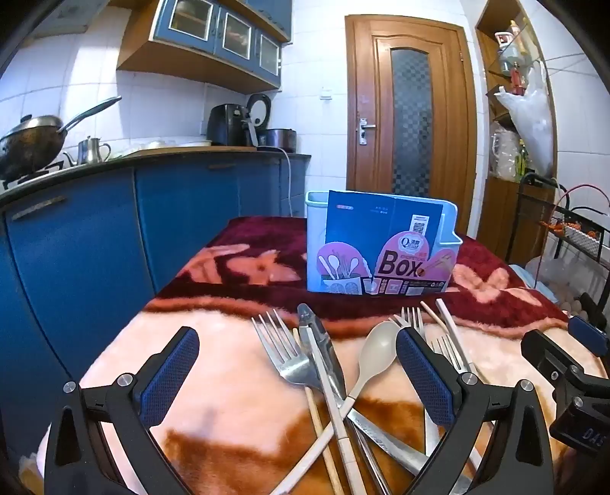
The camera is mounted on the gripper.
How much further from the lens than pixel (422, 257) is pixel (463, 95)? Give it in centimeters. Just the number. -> 70.1
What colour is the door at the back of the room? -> The door is brown.
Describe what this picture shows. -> Black gripper jaws are in front of forks, a spoon, a knife and chopsticks piled on a fuzzy patterned blanket, with a light blue box behind them in a kitchen with blue cabinets and a wooden door.
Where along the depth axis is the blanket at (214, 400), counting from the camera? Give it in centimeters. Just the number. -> 13.1
